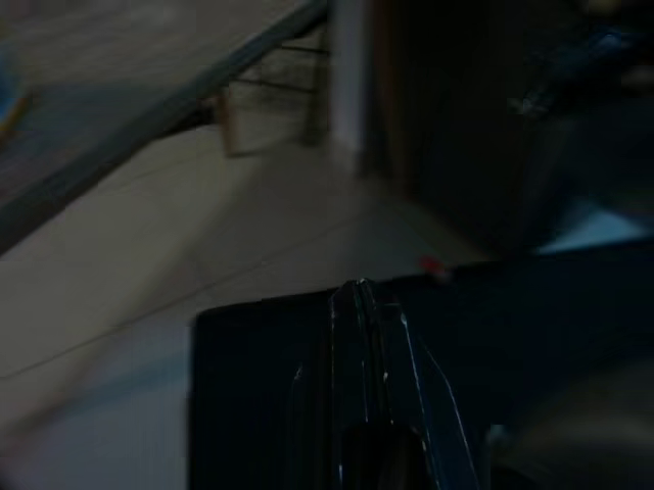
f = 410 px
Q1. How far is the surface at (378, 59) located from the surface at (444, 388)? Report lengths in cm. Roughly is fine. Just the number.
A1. 96

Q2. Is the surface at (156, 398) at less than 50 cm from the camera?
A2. no

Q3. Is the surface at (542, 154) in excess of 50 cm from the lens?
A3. yes

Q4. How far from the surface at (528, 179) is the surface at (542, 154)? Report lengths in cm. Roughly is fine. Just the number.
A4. 7

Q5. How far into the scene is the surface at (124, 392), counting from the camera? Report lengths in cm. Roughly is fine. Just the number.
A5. 86

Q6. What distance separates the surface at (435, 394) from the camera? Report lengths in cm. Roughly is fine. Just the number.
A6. 7

